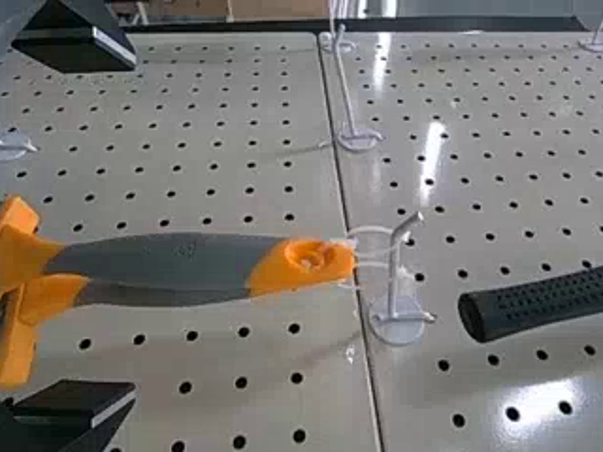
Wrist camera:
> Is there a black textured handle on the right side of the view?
Yes, there is.
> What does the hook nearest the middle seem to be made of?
Metal
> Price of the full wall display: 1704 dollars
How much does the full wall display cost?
The full wall display costs 1704 dollars.
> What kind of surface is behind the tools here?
A light grey pegboard
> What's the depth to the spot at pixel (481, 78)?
roughly 16.4 inches
